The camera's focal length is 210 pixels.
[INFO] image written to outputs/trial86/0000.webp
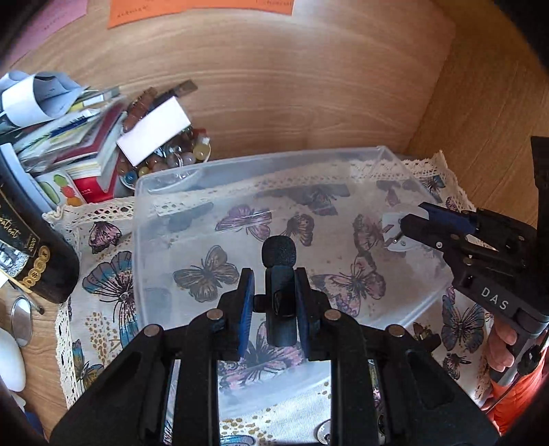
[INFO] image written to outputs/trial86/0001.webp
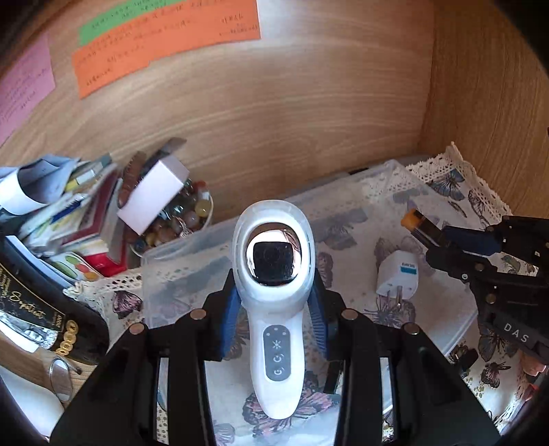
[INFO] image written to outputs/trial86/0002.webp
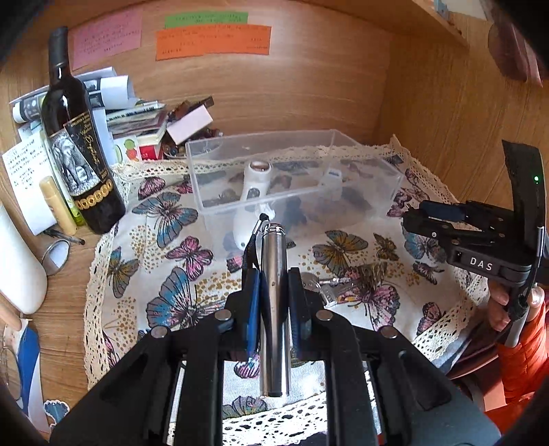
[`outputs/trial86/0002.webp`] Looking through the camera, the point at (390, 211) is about 0.304 m away.
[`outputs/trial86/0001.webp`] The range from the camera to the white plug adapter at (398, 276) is 0.145 m.
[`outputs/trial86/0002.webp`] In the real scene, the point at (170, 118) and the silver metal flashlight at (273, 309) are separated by 0.321 m, point to point.
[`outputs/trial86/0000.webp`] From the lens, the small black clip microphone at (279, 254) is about 0.112 m away.
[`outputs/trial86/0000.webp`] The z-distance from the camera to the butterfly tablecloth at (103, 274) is 0.141 m.
